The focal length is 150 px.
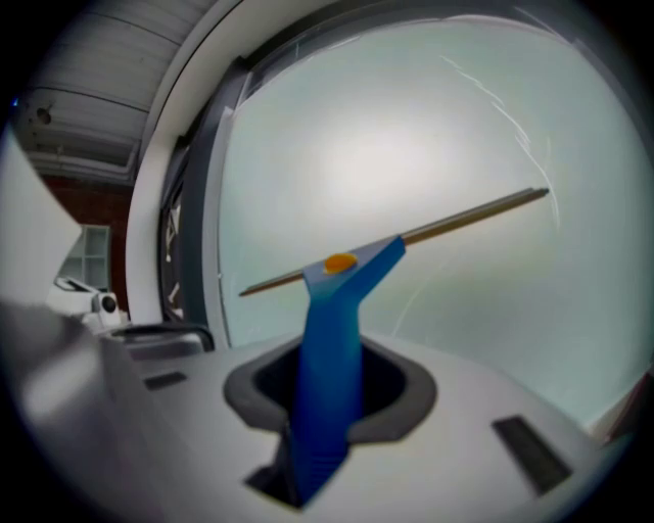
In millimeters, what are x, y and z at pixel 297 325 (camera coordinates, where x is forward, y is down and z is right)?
(284, 134, -59)

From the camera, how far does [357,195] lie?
0.232 m

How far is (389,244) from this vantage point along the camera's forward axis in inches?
4.37

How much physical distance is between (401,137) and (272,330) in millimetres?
451

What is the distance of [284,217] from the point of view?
0.302 m

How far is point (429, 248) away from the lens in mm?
184

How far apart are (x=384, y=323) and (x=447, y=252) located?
0.132 meters

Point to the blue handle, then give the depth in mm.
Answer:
[329,348], 72 mm

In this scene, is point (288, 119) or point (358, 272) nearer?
point (358, 272)

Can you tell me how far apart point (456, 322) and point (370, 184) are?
23.6 cm

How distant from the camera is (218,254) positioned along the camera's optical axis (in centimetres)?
44.8

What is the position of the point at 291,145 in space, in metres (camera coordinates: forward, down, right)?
(0.301, -0.254, -0.083)

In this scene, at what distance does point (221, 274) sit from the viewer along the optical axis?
0.435 m

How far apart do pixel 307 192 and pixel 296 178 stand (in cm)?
4.7

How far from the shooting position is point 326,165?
0.847 ft

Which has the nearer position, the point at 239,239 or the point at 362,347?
the point at 362,347

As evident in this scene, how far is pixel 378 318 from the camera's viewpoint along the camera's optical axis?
21.5 centimetres
